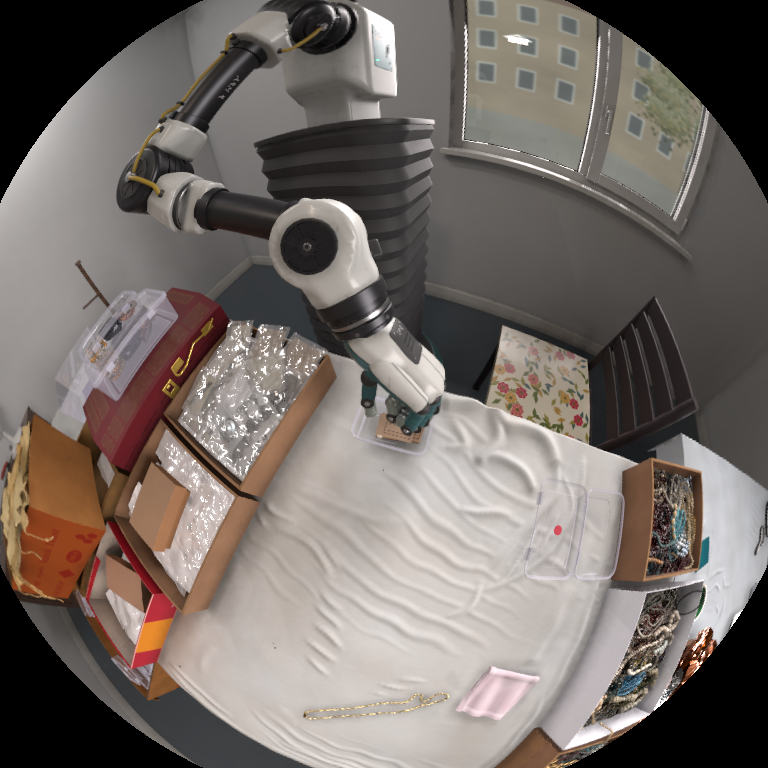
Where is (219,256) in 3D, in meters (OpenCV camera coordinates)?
(-1.415, -1.097, 1.693)

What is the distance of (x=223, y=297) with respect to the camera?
1.83 m

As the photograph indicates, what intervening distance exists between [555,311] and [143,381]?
1.83 meters

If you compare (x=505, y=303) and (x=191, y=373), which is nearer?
(x=191, y=373)

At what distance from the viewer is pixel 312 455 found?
0.35 metres

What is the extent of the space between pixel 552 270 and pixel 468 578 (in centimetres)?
147.3

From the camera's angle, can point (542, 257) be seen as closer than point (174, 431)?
No

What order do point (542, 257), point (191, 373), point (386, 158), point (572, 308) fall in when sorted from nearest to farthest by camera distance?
1. point (386, 158)
2. point (191, 373)
3. point (542, 257)
4. point (572, 308)

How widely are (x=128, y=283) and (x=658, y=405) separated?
2.63 metres

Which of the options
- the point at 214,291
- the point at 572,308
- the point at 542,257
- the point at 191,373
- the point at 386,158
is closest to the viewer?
the point at 386,158

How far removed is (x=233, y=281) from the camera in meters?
1.95

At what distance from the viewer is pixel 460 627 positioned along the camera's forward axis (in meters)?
0.21

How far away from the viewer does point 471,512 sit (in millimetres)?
294

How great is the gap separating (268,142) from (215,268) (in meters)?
1.94

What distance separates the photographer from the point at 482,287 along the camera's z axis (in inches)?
56.32

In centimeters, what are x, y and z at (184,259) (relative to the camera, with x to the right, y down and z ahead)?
(-154.5, -96.4, 139.0)

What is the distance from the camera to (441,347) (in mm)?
1409

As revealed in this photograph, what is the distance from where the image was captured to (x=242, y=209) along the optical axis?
0.640 feet

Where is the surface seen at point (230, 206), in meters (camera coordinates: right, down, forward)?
(-0.164, -0.189, 0.192)

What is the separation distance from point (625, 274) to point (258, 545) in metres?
1.77

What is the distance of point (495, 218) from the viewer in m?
1.04

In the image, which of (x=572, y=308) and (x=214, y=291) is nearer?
(x=572, y=308)

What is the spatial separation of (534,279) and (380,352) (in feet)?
4.71
